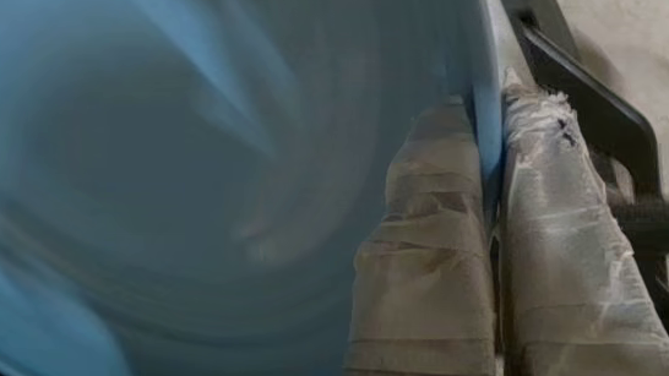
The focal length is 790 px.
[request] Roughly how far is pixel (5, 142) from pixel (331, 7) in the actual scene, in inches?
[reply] approx 3.9 inches
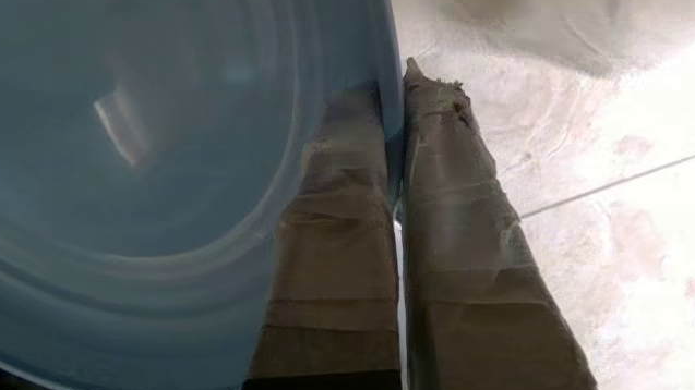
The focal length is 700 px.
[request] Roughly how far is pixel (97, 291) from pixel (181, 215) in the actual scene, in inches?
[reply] approx 1.6 inches
